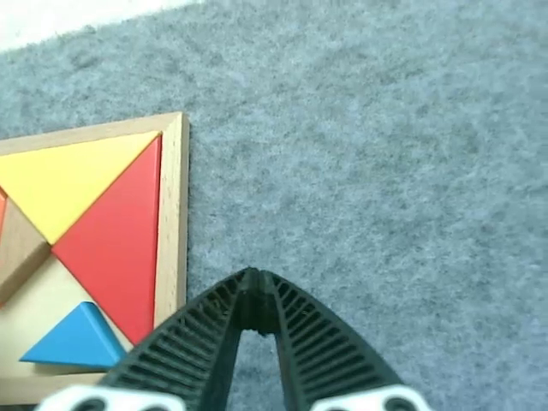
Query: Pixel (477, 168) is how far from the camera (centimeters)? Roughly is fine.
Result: 15 cm
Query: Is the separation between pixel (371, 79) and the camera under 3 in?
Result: no
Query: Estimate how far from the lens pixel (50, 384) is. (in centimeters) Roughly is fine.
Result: 15 cm
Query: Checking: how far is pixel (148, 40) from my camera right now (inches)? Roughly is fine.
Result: 8 in
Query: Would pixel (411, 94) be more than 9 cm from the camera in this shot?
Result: yes
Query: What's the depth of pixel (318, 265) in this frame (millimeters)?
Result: 154 mm
